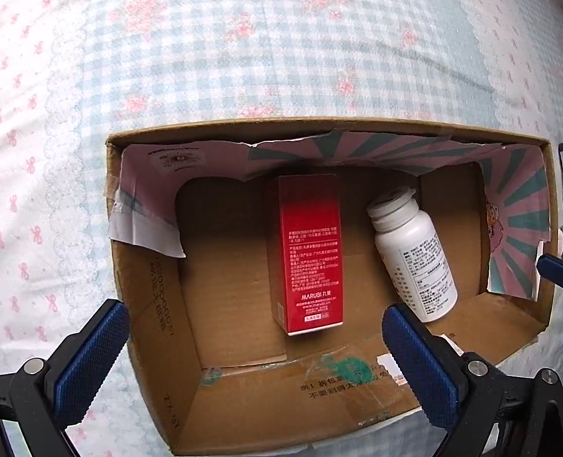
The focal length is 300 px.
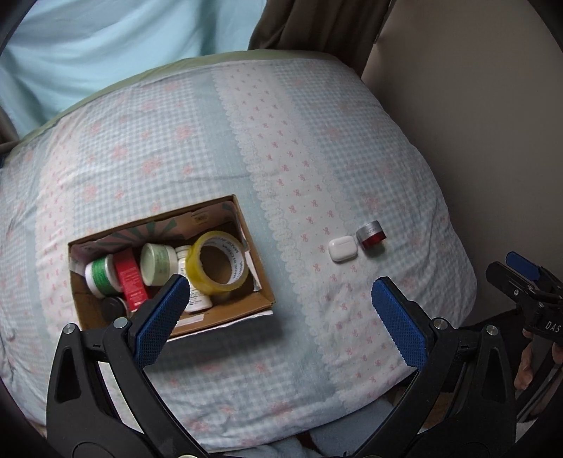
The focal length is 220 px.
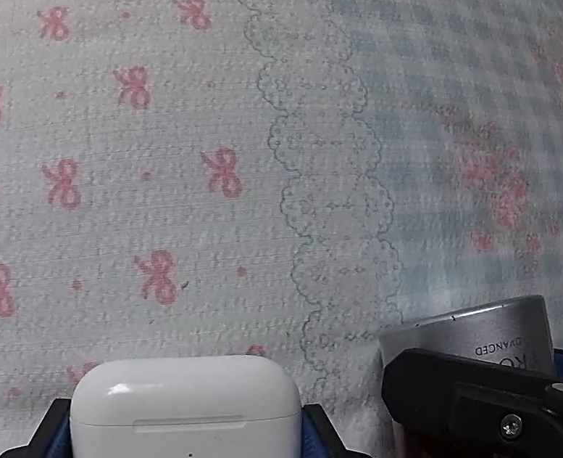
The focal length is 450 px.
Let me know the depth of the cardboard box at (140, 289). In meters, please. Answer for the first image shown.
0.136 meters
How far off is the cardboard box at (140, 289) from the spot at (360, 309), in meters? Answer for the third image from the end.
0.178 meters
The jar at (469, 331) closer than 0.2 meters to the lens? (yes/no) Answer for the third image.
Yes
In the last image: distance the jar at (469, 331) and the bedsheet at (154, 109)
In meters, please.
0.110 meters
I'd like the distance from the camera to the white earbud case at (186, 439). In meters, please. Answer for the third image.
0.088 meters
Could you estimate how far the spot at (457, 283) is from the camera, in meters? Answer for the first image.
0.263 meters
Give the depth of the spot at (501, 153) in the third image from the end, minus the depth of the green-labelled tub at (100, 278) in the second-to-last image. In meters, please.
-0.047 meters
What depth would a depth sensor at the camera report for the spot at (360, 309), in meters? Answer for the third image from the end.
0.243 meters
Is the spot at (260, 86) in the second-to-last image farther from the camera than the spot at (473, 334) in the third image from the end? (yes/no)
Yes
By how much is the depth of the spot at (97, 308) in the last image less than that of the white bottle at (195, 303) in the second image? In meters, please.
0.180 meters
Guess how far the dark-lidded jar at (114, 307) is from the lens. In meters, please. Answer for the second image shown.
0.256 meters
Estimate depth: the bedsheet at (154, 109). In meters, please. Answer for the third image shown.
0.132 meters
